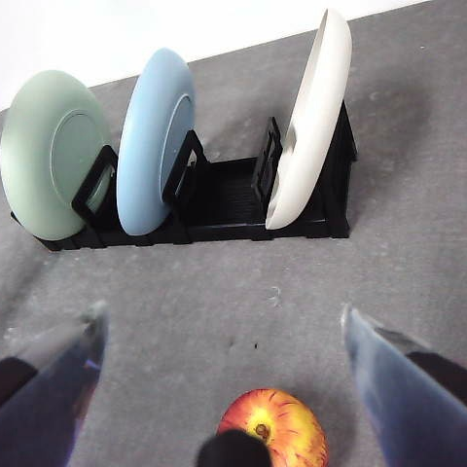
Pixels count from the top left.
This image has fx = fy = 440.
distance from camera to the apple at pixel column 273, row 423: 286 mm.
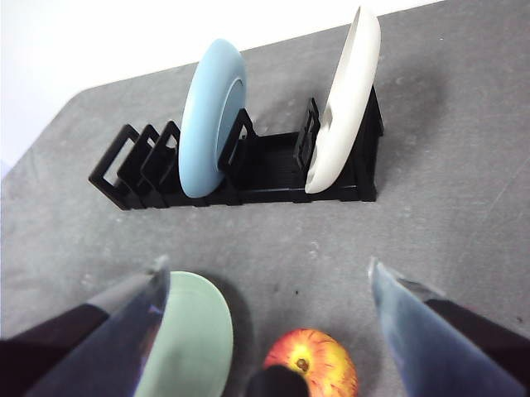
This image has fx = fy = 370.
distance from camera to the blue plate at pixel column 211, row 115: 392 mm.
